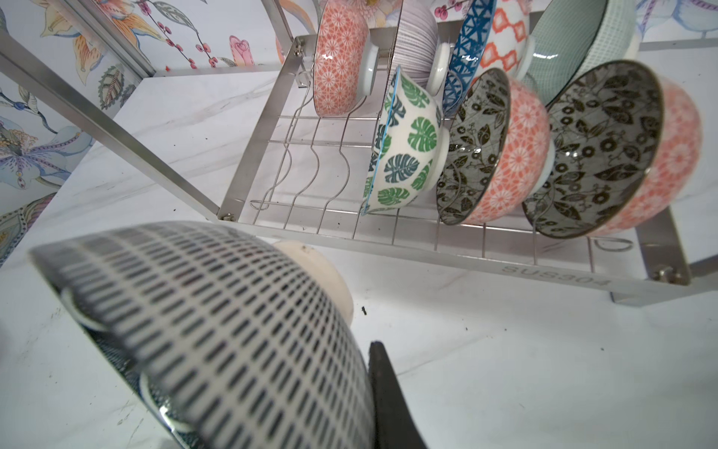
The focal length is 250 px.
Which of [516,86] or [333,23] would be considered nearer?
[516,86]

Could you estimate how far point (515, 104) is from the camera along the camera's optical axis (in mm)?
154

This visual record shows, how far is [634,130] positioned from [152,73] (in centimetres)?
83.8

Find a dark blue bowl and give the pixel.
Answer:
(217,311)

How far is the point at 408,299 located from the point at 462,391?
8.0 cm

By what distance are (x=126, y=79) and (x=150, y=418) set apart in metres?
0.664

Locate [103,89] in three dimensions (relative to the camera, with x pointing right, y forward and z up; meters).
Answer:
(-0.534, 0.542, 0.248)

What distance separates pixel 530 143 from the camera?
6.10 inches

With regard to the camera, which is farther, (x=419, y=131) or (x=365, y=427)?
(x=419, y=131)

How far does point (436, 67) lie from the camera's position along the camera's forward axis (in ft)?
0.849

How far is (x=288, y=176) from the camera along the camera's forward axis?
1.145 ft

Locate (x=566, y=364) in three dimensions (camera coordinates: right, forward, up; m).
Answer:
(0.175, 0.201, -0.115)

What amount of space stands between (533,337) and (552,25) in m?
0.282

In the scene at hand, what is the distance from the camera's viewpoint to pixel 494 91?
8.17 inches

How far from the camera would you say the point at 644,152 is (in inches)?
7.11

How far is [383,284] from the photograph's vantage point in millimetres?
259

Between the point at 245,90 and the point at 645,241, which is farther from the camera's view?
the point at 245,90

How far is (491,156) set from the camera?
9.51 inches

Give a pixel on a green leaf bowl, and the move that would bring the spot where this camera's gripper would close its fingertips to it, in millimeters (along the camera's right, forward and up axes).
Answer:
(408,143), offset (42, 82, 96)
